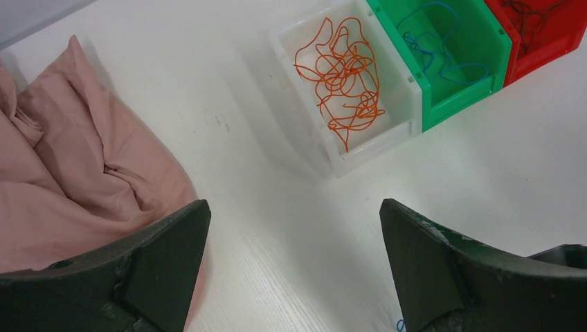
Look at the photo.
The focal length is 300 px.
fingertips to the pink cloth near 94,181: 12 in
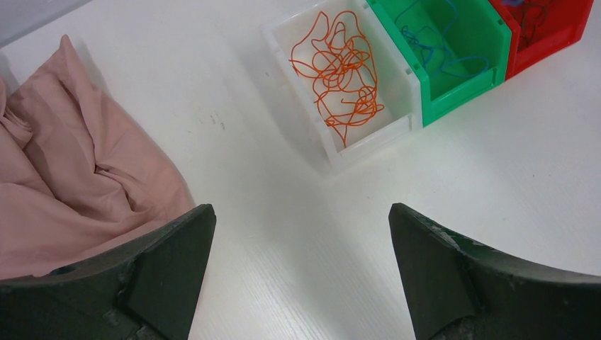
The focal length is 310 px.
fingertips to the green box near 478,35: 14 in
